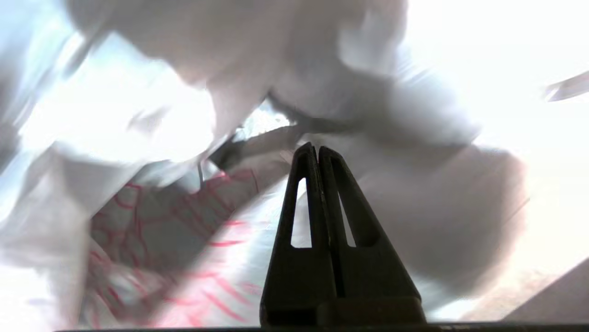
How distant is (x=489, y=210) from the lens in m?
0.44

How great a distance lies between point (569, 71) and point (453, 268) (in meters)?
0.32

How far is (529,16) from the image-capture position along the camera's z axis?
1.024ft

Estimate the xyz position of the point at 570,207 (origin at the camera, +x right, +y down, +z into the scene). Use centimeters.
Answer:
(40.9, 5.9, 43.7)

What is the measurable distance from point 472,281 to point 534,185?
203 millimetres

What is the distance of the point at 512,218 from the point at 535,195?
0.05 metres

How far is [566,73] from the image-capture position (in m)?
0.34

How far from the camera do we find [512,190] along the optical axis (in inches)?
16.73

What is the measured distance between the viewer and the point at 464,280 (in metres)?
0.51

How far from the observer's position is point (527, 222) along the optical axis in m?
0.46

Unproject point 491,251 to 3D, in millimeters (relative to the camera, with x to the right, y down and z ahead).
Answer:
(322, 138, 486)

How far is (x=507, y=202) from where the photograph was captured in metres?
0.43

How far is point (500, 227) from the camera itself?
0.46m

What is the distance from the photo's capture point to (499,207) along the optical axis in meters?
0.44

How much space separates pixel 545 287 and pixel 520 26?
467 mm

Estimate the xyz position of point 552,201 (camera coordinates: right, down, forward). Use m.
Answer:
(0.379, 0.051, 0.435)
